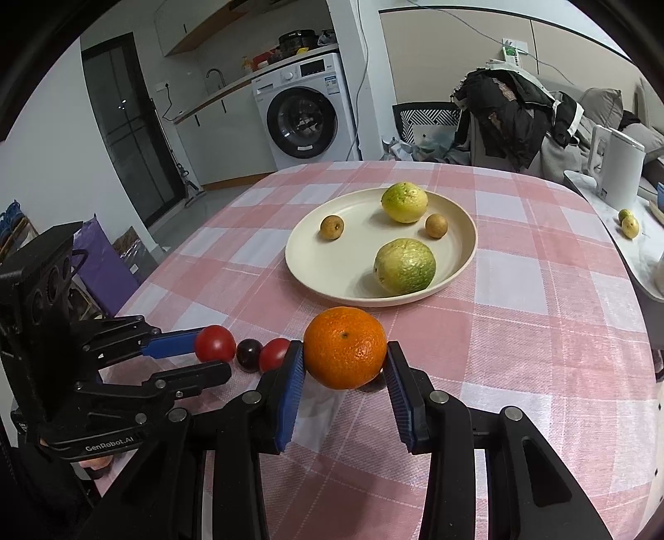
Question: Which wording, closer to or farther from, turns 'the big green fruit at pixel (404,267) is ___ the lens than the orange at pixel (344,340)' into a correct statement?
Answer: Farther from

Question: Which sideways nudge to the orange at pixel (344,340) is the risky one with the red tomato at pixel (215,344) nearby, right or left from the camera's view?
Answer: Left

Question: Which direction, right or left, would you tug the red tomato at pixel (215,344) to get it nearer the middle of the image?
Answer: Right

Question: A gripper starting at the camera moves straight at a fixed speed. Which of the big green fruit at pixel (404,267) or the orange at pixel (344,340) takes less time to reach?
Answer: The orange

